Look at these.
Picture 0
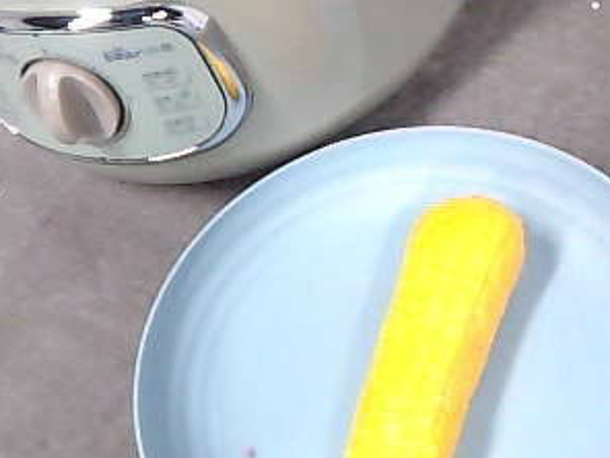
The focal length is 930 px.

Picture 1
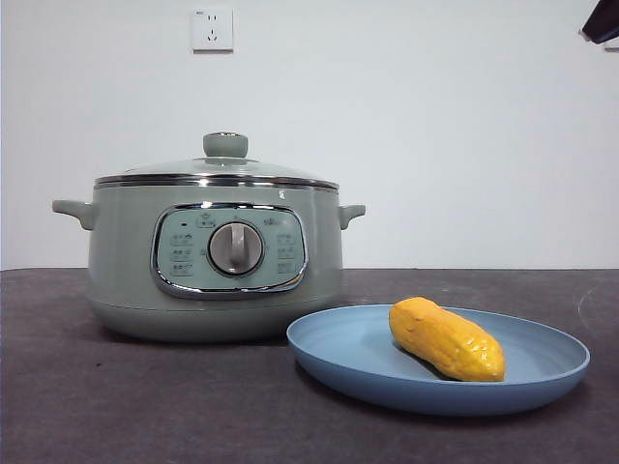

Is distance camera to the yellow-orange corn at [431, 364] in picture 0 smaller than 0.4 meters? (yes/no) yes
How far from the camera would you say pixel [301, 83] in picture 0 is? 0.364 meters
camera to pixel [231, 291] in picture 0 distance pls 0.377 meters
